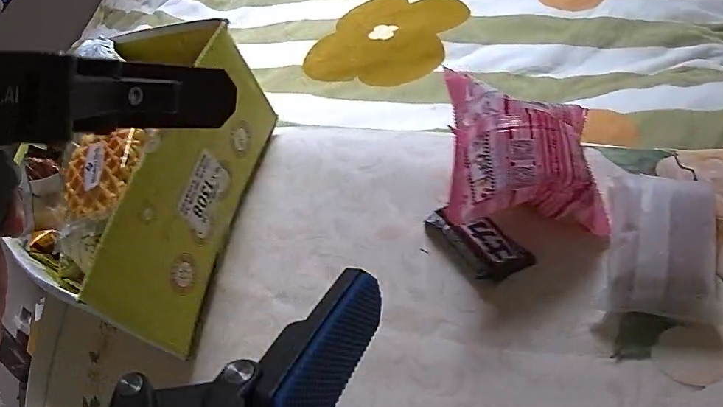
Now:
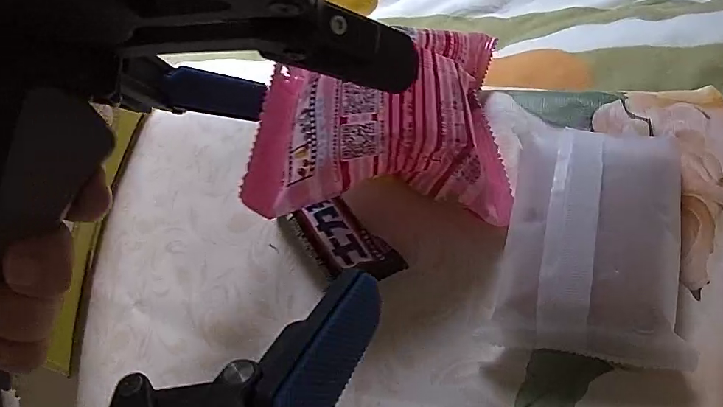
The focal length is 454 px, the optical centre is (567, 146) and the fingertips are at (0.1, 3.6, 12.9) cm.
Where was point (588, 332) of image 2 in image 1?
[664, 298]
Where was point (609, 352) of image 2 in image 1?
[675, 312]
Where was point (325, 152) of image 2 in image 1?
[502, 184]
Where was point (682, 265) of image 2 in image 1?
[717, 261]
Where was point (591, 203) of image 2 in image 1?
[665, 220]
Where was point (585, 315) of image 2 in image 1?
[663, 286]
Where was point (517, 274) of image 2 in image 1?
[619, 263]
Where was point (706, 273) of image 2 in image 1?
out of view
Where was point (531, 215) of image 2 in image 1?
[628, 227]
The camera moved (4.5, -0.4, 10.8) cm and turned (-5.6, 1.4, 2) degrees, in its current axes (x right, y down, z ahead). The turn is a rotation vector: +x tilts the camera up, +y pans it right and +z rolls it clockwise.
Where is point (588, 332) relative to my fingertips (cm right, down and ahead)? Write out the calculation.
Match in image 1: (664, 298)
Lens distortion: small
Corrected for the turn = (664, 298) rotated by (5.6, -1.4, -2) degrees = (654, 246)
Shift in y = 246 - 332 = -86 px
Pixels from centre = 246 - 146 = 100 px
Depth = (focal length * move down - pixels from centre * move ahead) / shift = (454 * (-0.4) - 100 * 10.8) / (-86) = (-181.6 - 1080) / (-86) = -1261.6 / (-86) = 14.7 cm
Right of the camera ≈ 0.7 cm
Down from the camera ≈ 6.4 cm
Offset = (right, down, depth) - fingertips = (0.7, 6.4, 14.7) - (0.1, 3.6, 12.9) = (0.6, 2.8, 1.8) cm
Between the fingers? no
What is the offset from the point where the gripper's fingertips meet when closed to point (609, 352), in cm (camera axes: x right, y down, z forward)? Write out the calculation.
Match in image 1: (675, 312)
Lens distortion: noticeable, but triangulation still works here
Corrected for the turn = (675, 312) rotated by (5.6, -1.4, -2) degrees = (665, 259)
Shift in y = 259 - 352 = -93 px
Pixels from centre = 259 - 146 = 113 px
Depth = (focal length * move down - pixels from centre * move ahead) / shift = (454 * (-0.4) - 113 * 10.8) / (-93) = (-181.6 - 1220.4) / (-93) = -1402 / (-93) = 15.1 cm
Right of the camera ≈ 1.5 cm
Down from the camera ≈ 7.4 cm
Offset = (right, down, depth) - fingertips = (1.5, 7.4, 15.1) - (0.1, 3.6, 12.9) = (1.4, 3.8, 2.2) cm
Between the fingers? no
